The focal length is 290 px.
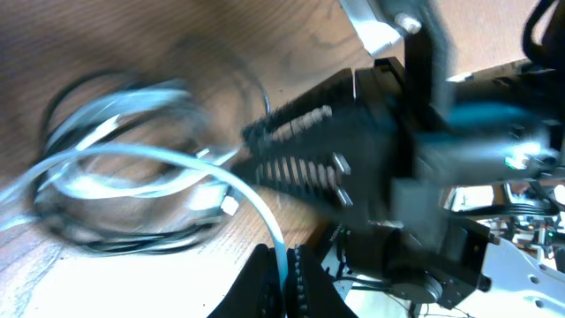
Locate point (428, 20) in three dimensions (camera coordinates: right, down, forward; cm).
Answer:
(5.6, -5.4, 11.0)

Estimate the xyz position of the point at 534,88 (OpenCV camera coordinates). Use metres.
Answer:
(0.112, -0.032, 0.127)

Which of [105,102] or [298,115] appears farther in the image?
[105,102]

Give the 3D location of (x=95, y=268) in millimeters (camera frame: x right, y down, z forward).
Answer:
(-140, 81, 211)

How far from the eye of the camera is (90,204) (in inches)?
8.29

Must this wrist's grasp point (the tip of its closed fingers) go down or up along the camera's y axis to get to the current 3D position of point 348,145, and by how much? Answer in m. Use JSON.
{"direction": "up", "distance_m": 0.040}

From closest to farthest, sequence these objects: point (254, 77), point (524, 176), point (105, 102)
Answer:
point (524, 176), point (105, 102), point (254, 77)

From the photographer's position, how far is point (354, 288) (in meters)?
0.352

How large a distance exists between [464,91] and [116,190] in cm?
24.1

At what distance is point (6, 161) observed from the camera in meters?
0.182

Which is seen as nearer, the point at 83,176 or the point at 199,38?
the point at 83,176

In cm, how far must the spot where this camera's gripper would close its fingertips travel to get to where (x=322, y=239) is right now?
28.3

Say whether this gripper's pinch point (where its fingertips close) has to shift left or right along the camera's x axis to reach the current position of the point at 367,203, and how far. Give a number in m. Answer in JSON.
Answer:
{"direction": "right", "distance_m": 0.040}

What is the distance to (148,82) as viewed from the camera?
24.2 centimetres

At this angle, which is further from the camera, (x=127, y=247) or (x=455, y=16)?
(x=455, y=16)

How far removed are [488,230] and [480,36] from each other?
54.3 cm

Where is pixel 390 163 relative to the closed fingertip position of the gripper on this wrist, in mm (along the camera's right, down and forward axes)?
(46, -32, 28)

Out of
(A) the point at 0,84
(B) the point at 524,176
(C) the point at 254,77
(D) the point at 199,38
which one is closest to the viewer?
(B) the point at 524,176

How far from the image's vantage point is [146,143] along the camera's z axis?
0.239 m

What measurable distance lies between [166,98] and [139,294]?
0.540 feet

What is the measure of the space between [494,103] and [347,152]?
2.77 inches

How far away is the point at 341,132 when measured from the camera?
12.3 cm

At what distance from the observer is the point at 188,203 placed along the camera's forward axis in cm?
26.0

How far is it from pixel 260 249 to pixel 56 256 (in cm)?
19.0

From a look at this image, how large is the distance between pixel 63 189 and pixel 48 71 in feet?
0.271

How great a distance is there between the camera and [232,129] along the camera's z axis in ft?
0.968

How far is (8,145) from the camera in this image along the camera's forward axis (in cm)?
18.3
